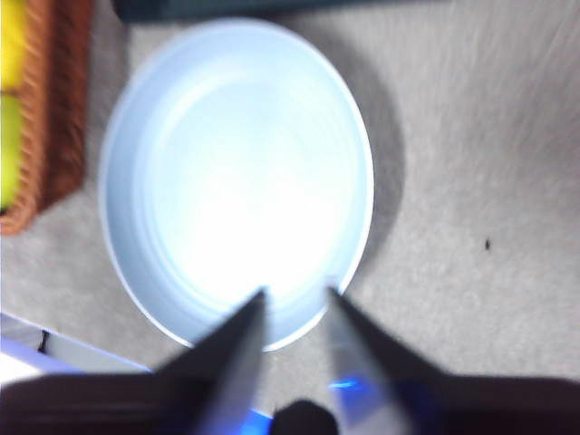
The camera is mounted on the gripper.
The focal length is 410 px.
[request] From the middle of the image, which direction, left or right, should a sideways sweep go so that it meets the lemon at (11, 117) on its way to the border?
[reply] Left.
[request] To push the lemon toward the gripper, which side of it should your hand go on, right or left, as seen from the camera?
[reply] Left.
